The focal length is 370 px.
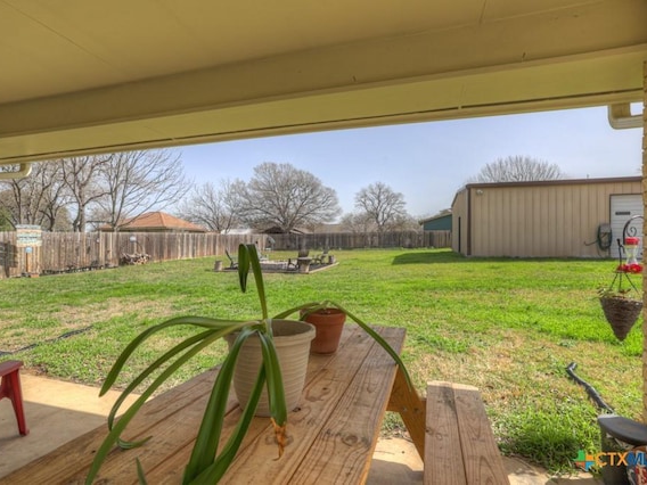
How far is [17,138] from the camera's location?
2965 millimetres

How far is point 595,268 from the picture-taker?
26.2ft

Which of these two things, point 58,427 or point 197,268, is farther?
point 197,268

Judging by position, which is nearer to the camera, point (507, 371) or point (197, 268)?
point (507, 371)

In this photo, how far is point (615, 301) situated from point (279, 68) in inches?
104

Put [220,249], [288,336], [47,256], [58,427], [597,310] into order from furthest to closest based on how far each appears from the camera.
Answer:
[220,249]
[47,256]
[597,310]
[58,427]
[288,336]

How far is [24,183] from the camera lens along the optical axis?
15.8m

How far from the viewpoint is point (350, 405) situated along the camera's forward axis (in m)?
1.02

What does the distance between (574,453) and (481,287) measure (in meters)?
4.79

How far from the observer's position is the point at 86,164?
1609 centimetres

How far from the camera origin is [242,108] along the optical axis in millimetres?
2355

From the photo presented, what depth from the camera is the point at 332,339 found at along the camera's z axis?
1.46m

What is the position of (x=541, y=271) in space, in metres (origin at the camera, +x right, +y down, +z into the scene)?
(4.64, 0.62, 7.95)

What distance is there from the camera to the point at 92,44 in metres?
2.03

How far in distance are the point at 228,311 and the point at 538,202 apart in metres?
9.48

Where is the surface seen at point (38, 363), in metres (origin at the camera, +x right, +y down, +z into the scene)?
(-2.74, 1.16, 3.42)

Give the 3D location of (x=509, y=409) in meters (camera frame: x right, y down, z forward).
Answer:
(1.26, 1.13, 2.52)

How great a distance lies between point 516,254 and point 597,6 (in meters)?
10.4

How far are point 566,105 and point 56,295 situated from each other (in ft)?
27.4

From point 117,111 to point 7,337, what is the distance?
3.51 m

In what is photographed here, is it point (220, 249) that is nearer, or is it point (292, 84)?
point (292, 84)

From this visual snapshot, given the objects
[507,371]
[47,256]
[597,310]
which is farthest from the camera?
[47,256]

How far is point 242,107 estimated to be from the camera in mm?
2330
